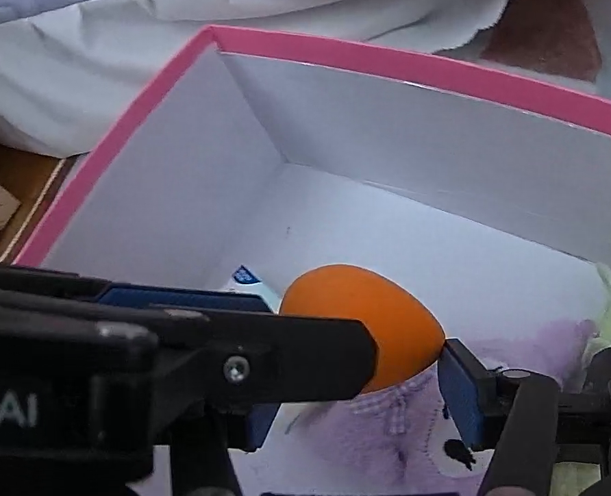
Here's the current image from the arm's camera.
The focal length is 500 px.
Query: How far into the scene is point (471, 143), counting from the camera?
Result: Approximately 19.1 cm.
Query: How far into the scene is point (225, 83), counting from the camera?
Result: Approximately 24.7 cm.
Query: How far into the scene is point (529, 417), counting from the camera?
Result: Approximately 7.7 cm.
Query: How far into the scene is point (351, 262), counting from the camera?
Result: Approximately 26.1 cm.
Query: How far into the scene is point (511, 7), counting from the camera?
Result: Approximately 24.0 cm.
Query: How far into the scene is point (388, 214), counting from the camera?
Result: Approximately 26.7 cm.
